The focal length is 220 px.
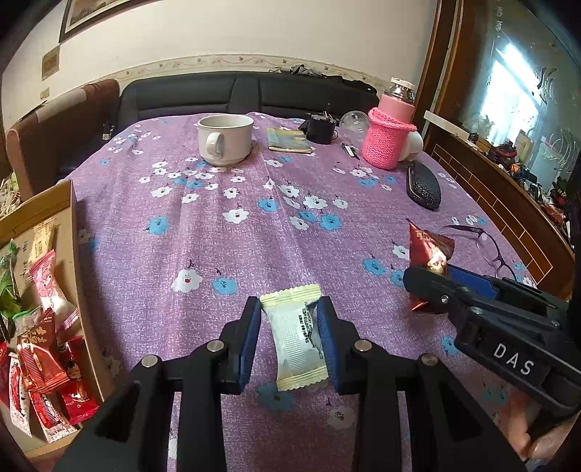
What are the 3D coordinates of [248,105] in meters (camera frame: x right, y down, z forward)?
(-0.240, -0.827, 1.136)

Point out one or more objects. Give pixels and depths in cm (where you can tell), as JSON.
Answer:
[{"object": "pink knit-sleeved bottle", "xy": [389, 138], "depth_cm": 35.3}, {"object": "white packet", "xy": [296, 336], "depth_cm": 11.2}, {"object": "white ceramic mug", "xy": [223, 139], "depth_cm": 27.1}, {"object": "purple flowered tablecloth", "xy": [225, 255], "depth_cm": 19.3}, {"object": "box", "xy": [74, 255]}]

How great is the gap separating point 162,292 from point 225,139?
21.6cm

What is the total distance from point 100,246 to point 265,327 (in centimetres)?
18.7

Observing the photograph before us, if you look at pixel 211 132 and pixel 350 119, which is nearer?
pixel 211 132

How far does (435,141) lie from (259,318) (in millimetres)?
1485

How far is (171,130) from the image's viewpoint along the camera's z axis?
410 mm

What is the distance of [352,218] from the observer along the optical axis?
26.0cm

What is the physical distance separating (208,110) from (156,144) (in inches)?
39.80

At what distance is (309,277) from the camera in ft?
0.627

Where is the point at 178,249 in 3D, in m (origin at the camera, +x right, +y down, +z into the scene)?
(-0.102, 0.005, 0.188)

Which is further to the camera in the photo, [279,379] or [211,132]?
[211,132]

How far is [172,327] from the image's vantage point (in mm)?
137

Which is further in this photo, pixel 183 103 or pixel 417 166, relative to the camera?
pixel 183 103

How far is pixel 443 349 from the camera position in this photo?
0.154 metres

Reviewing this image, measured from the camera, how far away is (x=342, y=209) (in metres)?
0.267

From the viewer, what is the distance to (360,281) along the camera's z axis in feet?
0.649

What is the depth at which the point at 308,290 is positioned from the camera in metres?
0.126
